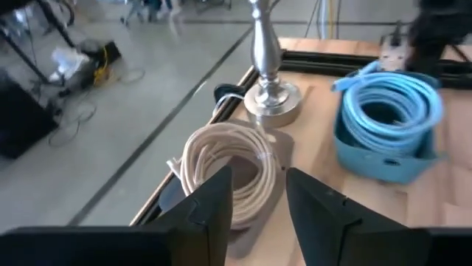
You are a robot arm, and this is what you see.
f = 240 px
Tell me the distance between the camera and the teal bin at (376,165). (in centimetres) Leave out the unit.
=> 34.4
What's the left-right separation from the fingertips to the teal bin, in centimetres? Leave out the unit. Positive means left.
=> -18.9
